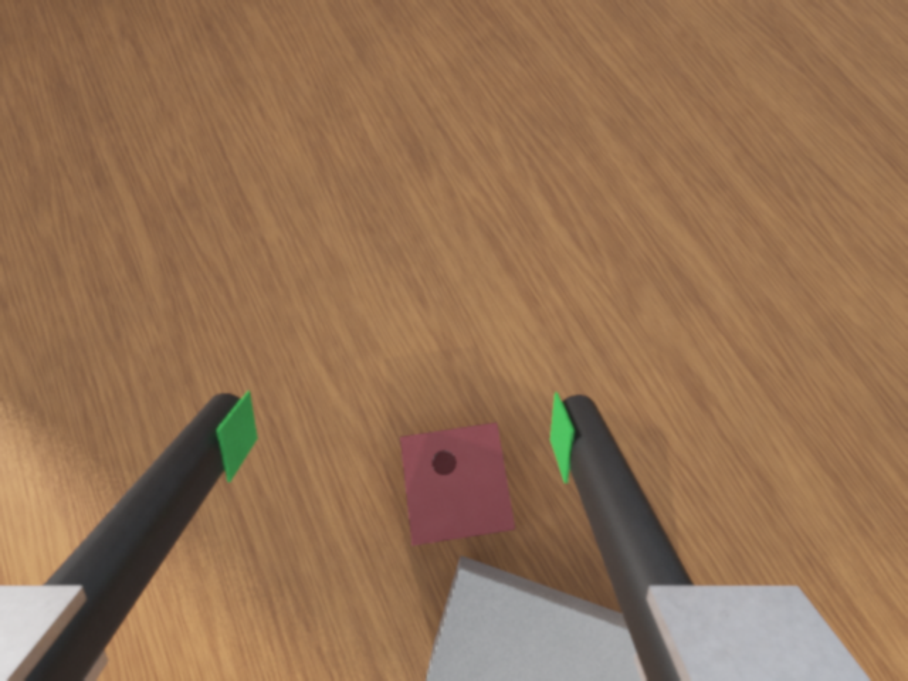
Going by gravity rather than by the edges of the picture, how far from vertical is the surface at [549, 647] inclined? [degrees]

90 deg.

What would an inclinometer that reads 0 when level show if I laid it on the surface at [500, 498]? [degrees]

0 deg.

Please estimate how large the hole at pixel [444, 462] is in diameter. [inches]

0.6 in.

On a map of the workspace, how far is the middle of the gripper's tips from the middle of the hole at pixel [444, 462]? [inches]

0.2 in.

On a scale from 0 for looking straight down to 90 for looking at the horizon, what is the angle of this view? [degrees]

18 deg.

